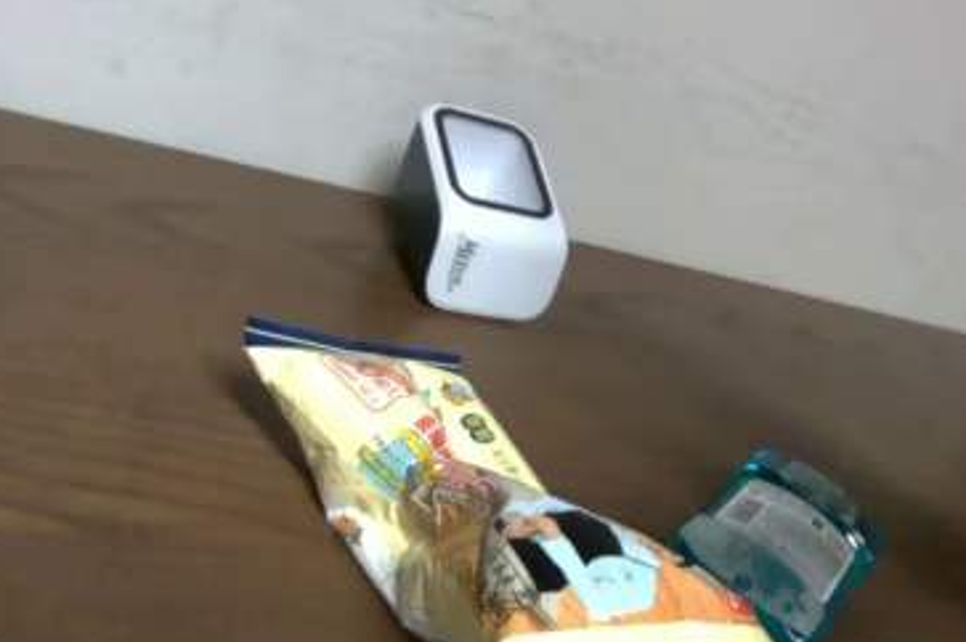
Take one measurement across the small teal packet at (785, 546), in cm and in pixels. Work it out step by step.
Real span: about 6.6 cm
Edges: (728, 489), (840, 601)
Span in the image = sqrt((840 - 728)^2 + (601 - 489)^2) = 158 px
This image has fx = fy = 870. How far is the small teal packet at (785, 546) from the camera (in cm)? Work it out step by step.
Depth = focal length * real span / span in the image = 870 * 6.6 / 158 = 36.3 cm
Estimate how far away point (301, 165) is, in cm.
59.9
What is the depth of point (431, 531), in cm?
31.8
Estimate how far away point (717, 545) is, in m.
0.367
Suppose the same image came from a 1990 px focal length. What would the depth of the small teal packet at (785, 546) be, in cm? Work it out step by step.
Depth = focal length * real span / span in the image = 1990 * 6.6 / 158 = 83.1 cm
